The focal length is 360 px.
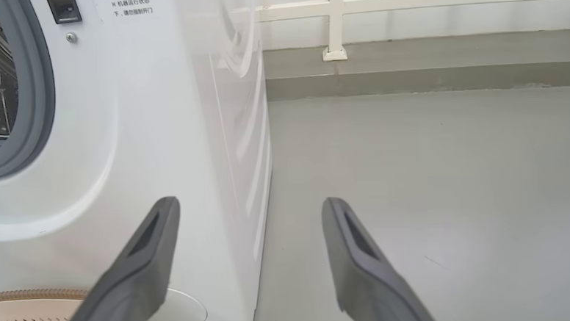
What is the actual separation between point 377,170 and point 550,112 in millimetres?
444

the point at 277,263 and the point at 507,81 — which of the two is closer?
the point at 277,263

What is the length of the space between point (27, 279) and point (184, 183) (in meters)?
0.299

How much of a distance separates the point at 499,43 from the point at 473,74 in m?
0.173

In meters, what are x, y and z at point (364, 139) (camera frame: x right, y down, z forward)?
(0.179, -0.049, 0.863)

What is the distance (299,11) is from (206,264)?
809 mm

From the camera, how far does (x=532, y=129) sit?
2.760 feet

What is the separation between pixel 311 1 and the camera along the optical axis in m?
0.989

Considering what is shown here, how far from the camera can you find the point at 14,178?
35.0 cm

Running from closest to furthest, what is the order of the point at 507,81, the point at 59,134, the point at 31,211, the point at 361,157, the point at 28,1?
the point at 28,1 < the point at 59,134 < the point at 31,211 < the point at 361,157 < the point at 507,81

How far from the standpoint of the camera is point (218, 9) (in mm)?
321

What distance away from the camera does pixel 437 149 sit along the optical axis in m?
0.815

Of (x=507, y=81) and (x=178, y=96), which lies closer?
(x=178, y=96)

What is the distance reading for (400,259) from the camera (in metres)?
0.595

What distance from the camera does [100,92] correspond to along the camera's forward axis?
0.924 feet

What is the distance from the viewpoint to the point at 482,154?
2.587 ft

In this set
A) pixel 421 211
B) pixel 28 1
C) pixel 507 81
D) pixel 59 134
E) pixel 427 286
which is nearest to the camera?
pixel 28 1

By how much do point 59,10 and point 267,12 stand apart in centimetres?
81.0

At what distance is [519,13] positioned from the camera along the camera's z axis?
1.098 meters

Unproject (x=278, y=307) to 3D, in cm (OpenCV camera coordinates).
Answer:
(-1.1, 21.3, 53.5)

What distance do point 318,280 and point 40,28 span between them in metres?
0.489

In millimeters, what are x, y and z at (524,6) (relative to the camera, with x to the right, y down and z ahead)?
(679, -440, 1088)
